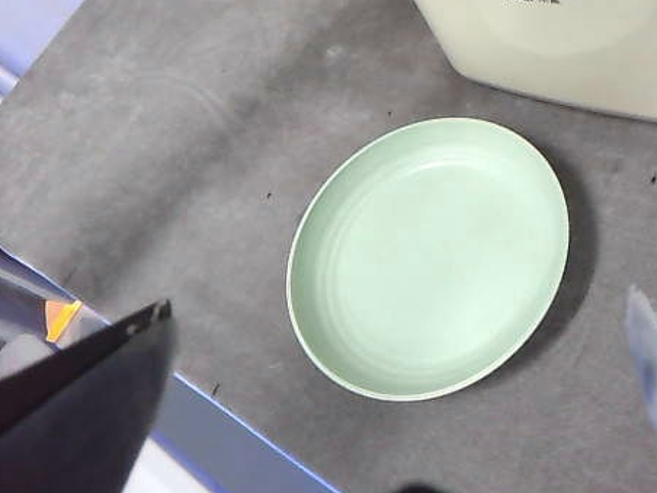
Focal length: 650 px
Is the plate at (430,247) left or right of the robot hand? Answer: Right.
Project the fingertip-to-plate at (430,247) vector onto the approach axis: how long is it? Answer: 28.4 centimeters.
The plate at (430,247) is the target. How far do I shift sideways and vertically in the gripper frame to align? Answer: Right: 1.6 centimeters, down: 12.4 centimeters.
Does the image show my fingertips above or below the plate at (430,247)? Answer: Below.
